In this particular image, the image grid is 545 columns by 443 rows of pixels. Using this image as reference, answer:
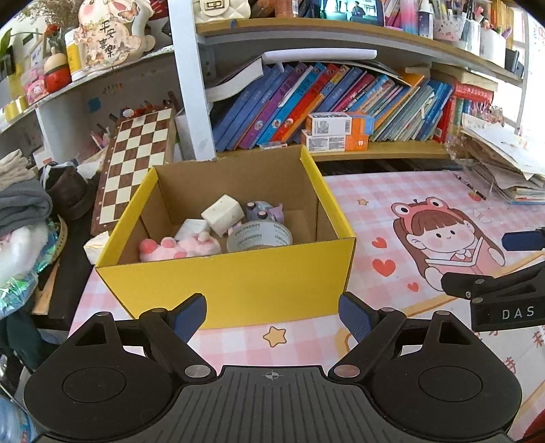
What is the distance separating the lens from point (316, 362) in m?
0.239

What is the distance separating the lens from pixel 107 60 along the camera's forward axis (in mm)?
304

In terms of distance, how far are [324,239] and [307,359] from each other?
0.140 meters

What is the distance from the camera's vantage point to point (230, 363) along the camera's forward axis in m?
0.243

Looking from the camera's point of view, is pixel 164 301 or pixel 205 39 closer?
pixel 164 301

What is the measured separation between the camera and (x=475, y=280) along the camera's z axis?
0.127 m

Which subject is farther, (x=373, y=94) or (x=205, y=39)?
(x=373, y=94)

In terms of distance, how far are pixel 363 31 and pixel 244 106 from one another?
1.012 ft

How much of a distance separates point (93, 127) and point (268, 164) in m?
0.648

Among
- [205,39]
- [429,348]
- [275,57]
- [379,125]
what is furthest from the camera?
[379,125]

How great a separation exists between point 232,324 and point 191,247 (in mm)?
101

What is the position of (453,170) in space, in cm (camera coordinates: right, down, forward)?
(50.7, -18.3, 56.8)

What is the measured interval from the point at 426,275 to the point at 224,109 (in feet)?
1.649

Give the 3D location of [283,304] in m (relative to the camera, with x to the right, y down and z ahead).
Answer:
(0.011, 0.070, 0.252)

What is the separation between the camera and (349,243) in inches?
8.10

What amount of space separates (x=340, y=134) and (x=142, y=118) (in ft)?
1.416

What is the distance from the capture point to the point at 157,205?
0.362 meters

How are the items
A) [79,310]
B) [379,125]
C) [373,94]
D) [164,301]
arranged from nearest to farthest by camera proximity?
[164,301] → [79,310] → [373,94] → [379,125]

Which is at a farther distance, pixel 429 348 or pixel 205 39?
pixel 205 39

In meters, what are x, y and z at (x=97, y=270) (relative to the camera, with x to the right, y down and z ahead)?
(-0.166, 0.033, 0.196)

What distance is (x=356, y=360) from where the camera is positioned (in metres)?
0.063

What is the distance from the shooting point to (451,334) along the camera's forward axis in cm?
7.2

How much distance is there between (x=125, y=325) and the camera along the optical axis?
0.082 m
